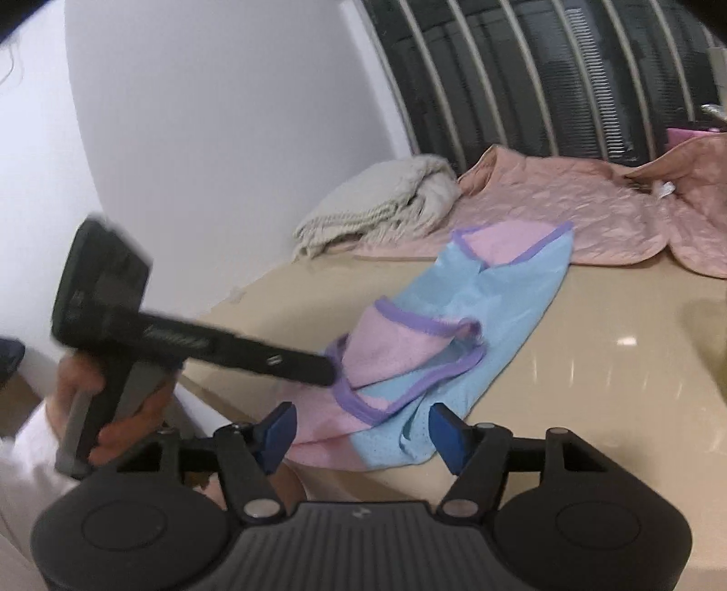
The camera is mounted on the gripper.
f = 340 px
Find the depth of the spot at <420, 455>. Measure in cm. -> 17.8 centimeters
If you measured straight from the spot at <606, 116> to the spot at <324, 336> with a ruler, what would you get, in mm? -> 857 millimeters
